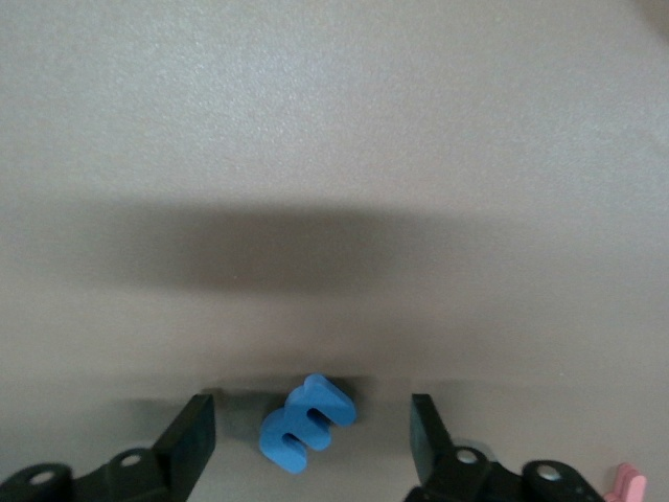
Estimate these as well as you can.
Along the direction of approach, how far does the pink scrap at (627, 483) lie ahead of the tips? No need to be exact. Approx. 2cm.
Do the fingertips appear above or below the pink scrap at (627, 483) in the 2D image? The fingertips appear above the pink scrap at (627, 483) in the 2D image.
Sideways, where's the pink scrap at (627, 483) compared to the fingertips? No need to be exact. Looks like 15cm right.
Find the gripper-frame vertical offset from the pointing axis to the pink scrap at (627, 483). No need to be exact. The gripper should go 5cm down.
